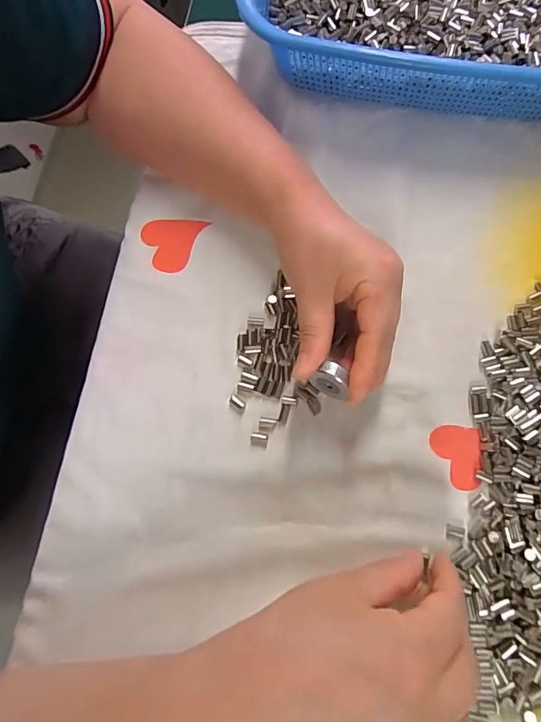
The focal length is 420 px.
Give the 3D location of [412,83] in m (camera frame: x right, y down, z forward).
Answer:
(0.102, -0.202, 0.255)

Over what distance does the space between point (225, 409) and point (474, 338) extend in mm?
174

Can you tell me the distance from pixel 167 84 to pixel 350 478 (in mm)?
275

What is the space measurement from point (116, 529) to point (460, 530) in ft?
0.678

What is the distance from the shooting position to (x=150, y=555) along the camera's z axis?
29.5cm

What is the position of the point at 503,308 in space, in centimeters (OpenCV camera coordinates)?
(16.6, -3.8, 27.2)

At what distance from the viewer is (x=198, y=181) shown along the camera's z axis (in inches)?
11.87

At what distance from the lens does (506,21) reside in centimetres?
23.5

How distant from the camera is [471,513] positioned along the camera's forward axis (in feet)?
0.883

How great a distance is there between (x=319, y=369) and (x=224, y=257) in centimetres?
12.2

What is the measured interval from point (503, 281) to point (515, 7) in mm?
208

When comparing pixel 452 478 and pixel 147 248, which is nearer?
pixel 452 478

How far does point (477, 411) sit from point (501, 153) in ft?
0.668

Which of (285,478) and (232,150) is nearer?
(232,150)

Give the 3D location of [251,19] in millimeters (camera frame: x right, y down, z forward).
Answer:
(-14, -227, 242)

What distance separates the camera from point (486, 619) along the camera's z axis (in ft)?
0.853

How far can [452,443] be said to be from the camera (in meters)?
0.273

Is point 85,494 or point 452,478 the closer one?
point 452,478

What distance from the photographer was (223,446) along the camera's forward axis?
0.972ft

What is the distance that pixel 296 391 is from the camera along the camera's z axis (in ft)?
0.952

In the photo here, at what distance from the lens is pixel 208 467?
0.972 feet
